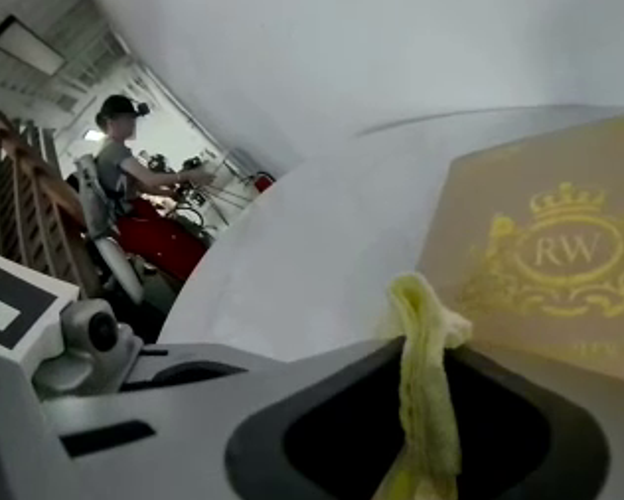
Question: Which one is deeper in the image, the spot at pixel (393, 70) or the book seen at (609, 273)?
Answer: The spot at pixel (393, 70).

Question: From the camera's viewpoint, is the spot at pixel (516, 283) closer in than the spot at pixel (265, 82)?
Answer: Yes.

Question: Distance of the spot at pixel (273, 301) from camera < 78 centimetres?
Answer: Yes.

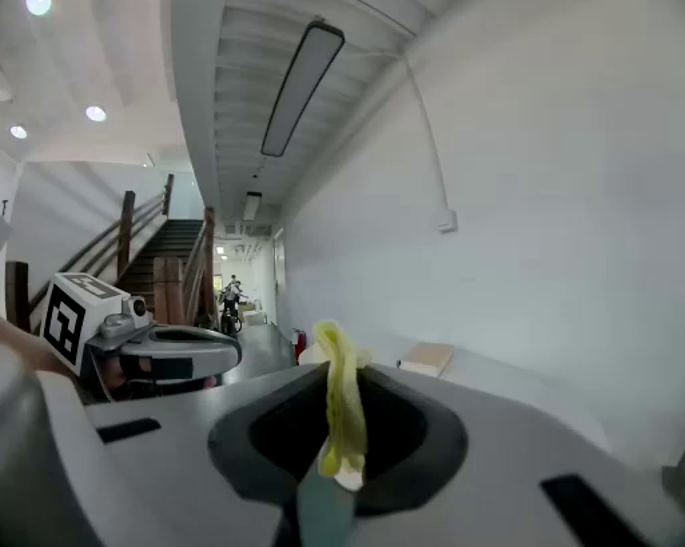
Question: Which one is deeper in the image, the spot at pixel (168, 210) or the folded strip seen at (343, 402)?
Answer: The spot at pixel (168, 210).

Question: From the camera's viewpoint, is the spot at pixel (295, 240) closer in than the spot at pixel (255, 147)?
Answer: No.

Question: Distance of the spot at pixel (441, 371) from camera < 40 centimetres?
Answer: No.

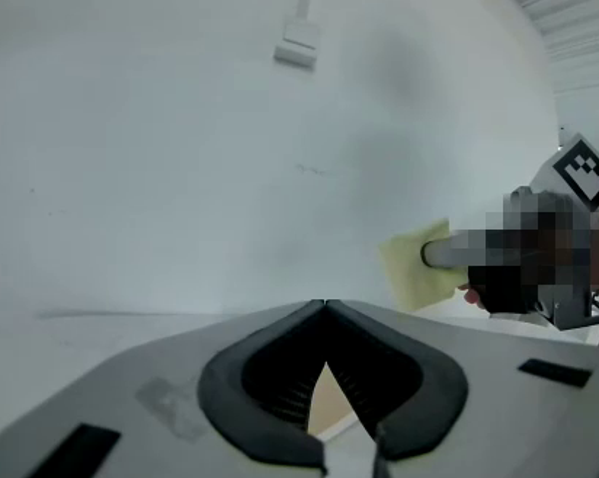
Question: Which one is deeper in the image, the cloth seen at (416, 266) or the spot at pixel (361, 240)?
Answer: The spot at pixel (361, 240).

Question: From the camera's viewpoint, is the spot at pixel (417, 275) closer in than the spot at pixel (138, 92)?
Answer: Yes.

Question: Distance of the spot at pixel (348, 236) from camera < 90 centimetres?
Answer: Yes.

